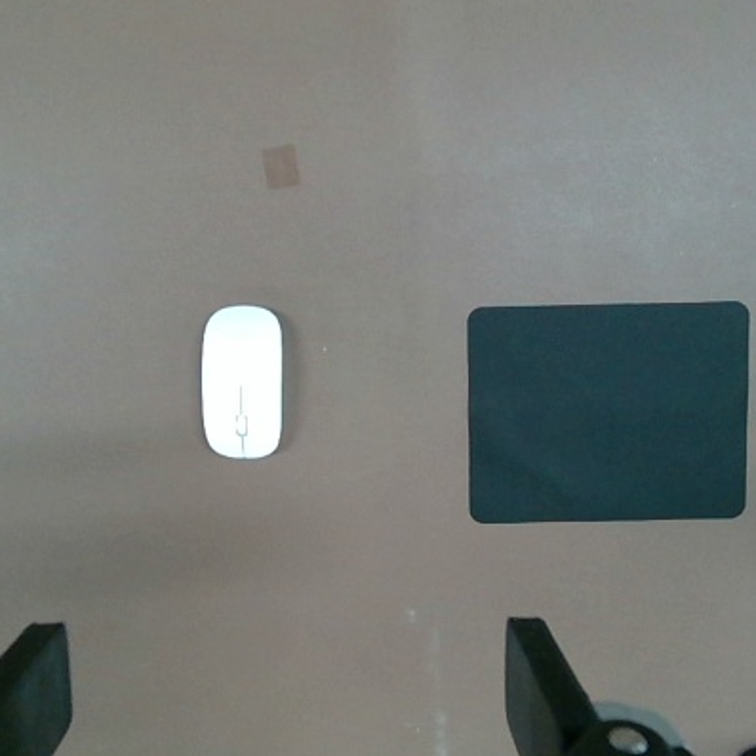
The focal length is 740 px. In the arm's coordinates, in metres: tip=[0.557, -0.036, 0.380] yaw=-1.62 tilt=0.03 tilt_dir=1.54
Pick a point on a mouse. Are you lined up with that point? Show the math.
Mouse: pixel (244, 351)
Spot straight below the gripper: (340, 392)
Error right in the picture: about -0.069 m
Error up in the picture: about 0.032 m
Picture right, in the arm's axes = (cos(yaw), sin(yaw)) = (cos(-1.62), sin(-1.62)) = (-0.049, -0.999)
Picture up, in the arm's axes = (-sin(yaw), cos(yaw)) = (0.999, -0.049)
Move = error right * picture right + error up * picture up = -0.069 * (-0.049, -0.999) + 0.032 * (0.999, -0.049) = (0.035, 0.067) m
New position = tip + move = (0.557, -0.036) + (0.035, 0.067) = (0.592, 0.031) m
Distance to move = sqrt(0.035^2 + 0.067^2) = 0.076 m
Lined up (within 0.02 m)? 0.076 >= 0.02, so no
